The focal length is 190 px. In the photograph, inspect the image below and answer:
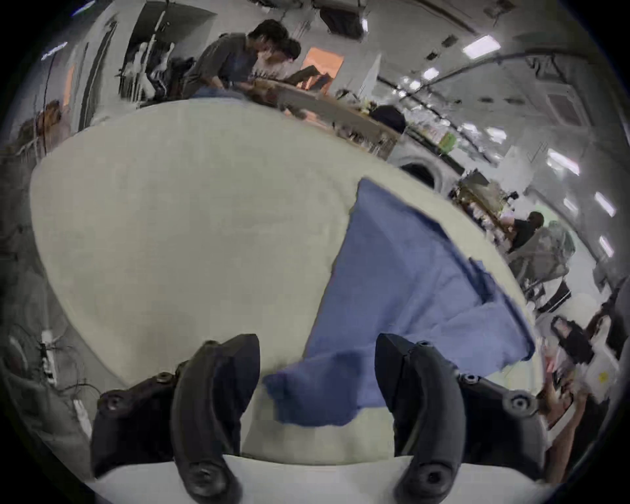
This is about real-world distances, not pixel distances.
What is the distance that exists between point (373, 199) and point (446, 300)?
0.670 feet

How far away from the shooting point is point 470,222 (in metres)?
0.842

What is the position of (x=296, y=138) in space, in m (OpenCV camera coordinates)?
(-0.048, -0.293, 0.420)

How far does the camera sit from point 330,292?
166mm

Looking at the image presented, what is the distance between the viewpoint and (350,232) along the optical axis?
23.0cm

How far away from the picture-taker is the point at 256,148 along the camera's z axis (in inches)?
11.57

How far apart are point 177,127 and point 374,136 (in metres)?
1.240

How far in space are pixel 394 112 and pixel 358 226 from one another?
46.96 inches

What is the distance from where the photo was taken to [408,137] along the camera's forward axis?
3.353ft

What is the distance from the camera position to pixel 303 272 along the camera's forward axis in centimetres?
16.9

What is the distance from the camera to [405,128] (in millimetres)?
1004

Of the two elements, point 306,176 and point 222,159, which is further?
point 306,176

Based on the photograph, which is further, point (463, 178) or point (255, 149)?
point (463, 178)

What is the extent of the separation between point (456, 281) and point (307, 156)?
36.8 centimetres

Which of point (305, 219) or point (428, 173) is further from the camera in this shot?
point (428, 173)

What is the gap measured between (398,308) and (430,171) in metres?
1.412

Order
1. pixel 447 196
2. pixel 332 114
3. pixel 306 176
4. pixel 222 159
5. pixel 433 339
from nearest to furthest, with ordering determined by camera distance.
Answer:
pixel 433 339 < pixel 222 159 < pixel 306 176 < pixel 332 114 < pixel 447 196

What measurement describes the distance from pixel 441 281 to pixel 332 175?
263 mm

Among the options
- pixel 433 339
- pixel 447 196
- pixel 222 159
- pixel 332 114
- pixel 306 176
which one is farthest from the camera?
pixel 447 196

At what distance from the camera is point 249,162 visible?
25.1 cm

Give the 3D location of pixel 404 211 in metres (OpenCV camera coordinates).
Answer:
(0.174, -0.081, 0.334)

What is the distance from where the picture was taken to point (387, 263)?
0.215m

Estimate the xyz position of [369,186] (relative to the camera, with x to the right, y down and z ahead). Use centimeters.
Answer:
(10.8, -13.1, 34.7)
